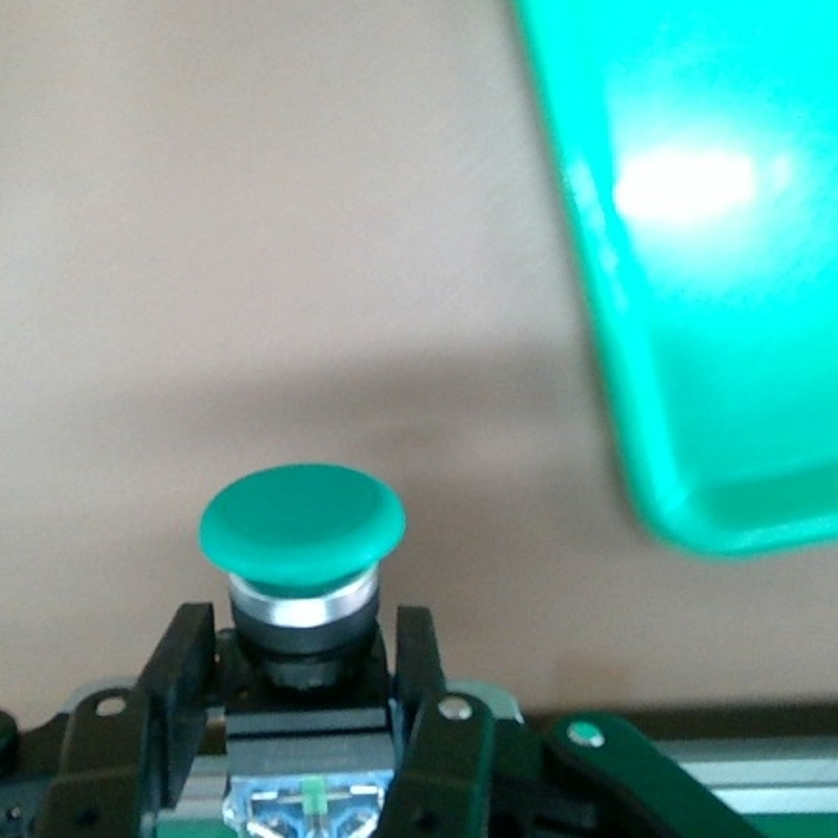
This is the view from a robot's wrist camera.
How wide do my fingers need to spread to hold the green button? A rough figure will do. Around 4cm.
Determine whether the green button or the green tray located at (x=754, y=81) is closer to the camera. The green button.
